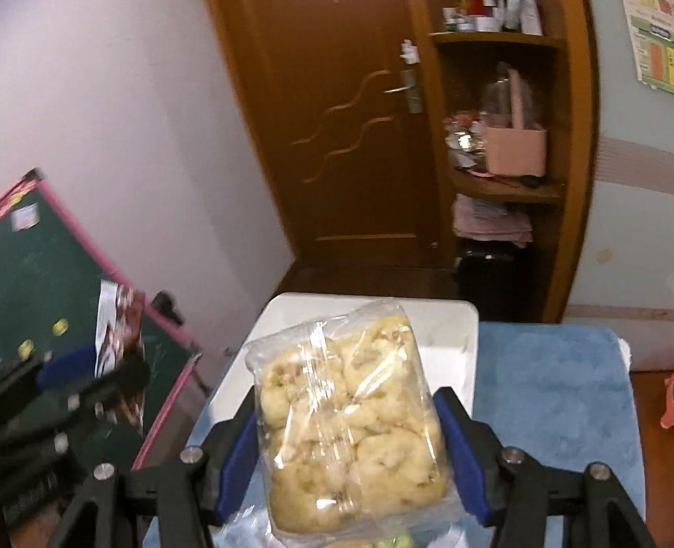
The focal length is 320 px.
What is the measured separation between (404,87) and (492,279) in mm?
836

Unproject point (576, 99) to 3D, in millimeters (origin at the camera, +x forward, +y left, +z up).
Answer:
(452, -488, 386)

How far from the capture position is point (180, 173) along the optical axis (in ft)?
3.54

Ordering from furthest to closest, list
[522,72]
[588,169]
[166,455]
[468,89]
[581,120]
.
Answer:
[468,89] → [166,455] → [522,72] → [588,169] → [581,120]

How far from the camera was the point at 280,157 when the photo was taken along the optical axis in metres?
1.51

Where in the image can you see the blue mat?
[549, 392]

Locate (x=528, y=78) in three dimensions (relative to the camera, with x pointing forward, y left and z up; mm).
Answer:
(601, -479, 524)

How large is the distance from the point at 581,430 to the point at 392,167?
1294mm

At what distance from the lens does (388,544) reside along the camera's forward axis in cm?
24.1

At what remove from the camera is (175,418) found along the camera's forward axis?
1.01 m

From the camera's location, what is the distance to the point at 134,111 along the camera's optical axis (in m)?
0.84

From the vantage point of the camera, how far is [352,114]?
1270 millimetres

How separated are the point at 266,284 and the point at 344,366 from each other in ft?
5.14

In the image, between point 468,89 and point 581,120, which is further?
point 468,89

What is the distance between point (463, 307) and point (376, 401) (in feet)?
1.12

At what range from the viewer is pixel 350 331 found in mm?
112

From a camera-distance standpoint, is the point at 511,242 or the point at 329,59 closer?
the point at 511,242

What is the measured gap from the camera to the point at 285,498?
81 mm
